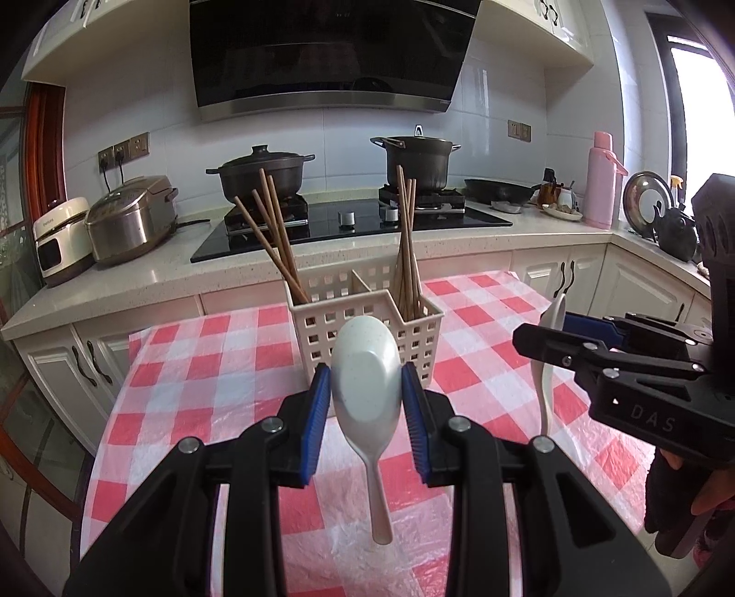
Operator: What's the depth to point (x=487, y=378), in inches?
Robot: Estimated at 13.4 in.
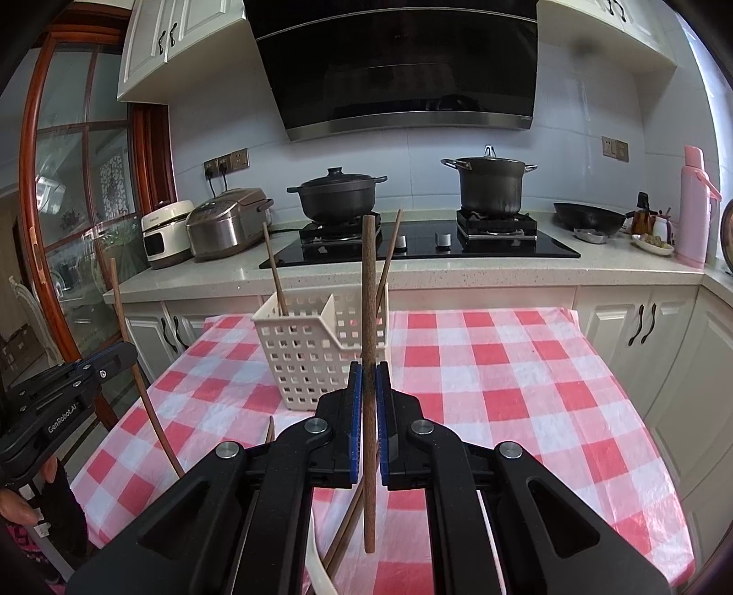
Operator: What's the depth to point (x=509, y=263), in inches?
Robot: Estimated at 20.7 in.
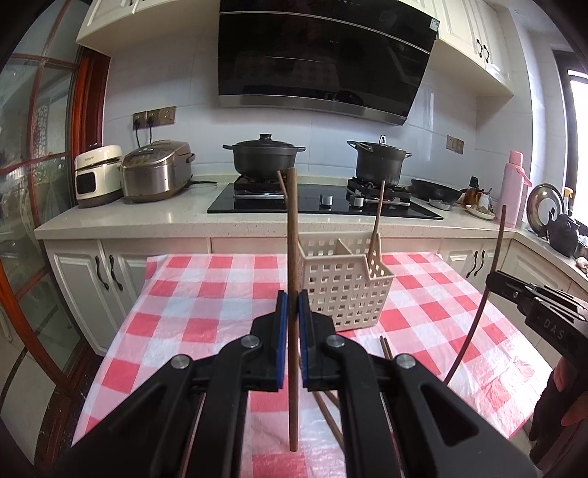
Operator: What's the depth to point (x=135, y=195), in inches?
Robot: Estimated at 25.9 in.
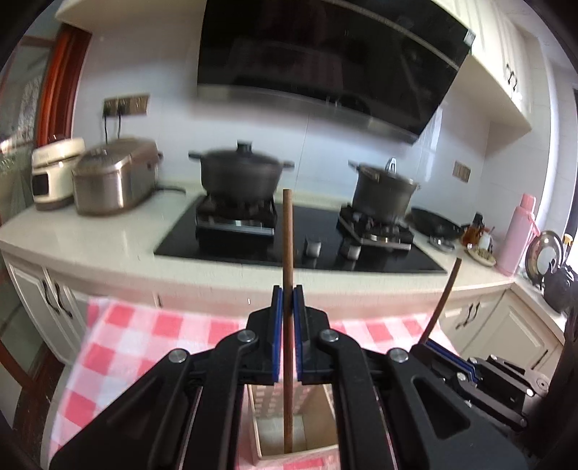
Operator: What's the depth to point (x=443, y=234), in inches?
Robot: Estimated at 32.6 in.
